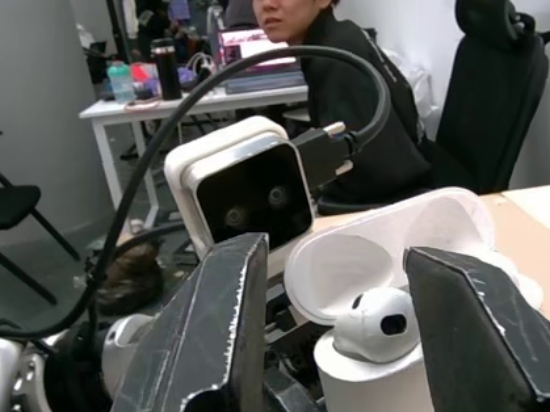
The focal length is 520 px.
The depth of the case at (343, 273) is 0.17 m.
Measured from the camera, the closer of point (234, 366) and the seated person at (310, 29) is point (234, 366).
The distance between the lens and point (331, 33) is 1.14 m.
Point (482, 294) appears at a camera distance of 0.07 m.
